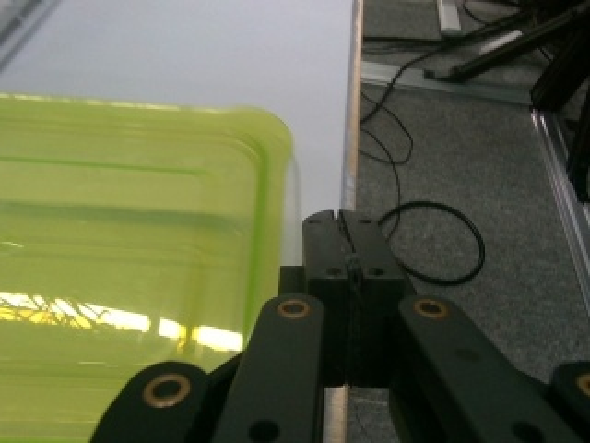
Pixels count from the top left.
checking depth order, point (393,215) or the green container at (85,240) nearer the camera? Not visible? Then just say NOT_FOUND. The green container at (85,240)
At what distance from the camera does point (318,155) appear, in cm? 20.2 cm
